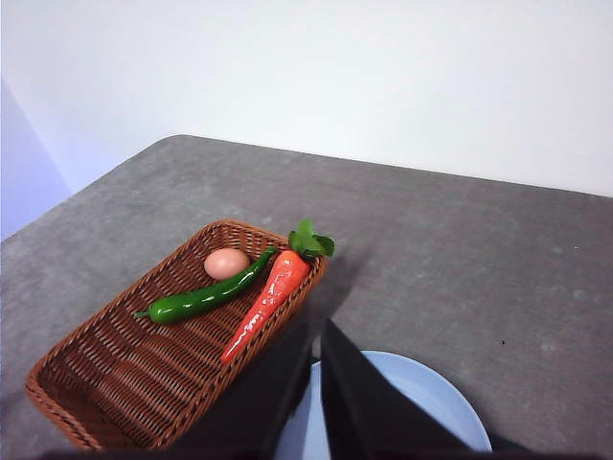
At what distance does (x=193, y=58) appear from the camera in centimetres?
83.5

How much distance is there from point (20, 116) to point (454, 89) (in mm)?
1271

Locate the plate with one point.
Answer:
(431, 407)

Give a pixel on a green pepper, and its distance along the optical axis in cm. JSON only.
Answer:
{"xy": [196, 302], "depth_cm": 50.0}

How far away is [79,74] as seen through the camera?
1.035 metres

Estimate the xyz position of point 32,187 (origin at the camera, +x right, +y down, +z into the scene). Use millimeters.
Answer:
(-889, -130, 1367)

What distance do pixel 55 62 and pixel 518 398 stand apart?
1186 millimetres

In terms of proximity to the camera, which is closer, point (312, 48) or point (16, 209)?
point (312, 48)

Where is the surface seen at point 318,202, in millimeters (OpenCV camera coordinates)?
(7, -42, 699)

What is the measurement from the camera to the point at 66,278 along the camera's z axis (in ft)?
2.120

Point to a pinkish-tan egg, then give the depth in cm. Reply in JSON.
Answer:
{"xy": [227, 264], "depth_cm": 53.1}

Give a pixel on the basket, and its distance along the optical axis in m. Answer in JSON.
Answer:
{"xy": [116, 368], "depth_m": 0.479}

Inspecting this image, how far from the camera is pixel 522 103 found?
585mm

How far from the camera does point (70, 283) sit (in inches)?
25.04

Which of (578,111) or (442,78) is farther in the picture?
(442,78)

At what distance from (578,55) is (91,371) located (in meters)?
0.663

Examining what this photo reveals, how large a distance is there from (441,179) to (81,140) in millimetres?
1030

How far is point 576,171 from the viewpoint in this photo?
602 millimetres

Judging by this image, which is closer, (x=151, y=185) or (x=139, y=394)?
(x=139, y=394)

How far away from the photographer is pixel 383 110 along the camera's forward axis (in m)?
0.699

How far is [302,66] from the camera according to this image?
0.727 m
